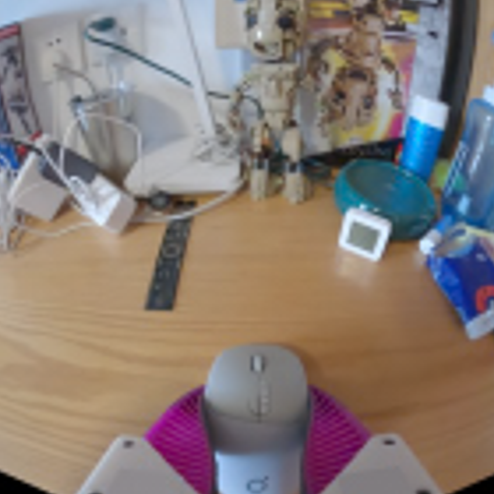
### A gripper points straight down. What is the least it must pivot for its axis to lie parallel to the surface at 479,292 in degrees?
76

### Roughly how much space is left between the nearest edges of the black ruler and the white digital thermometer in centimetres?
15.2

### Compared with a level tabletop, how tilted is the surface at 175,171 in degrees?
3

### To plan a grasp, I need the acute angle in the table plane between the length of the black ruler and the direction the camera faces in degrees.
2

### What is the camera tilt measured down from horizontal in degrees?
43

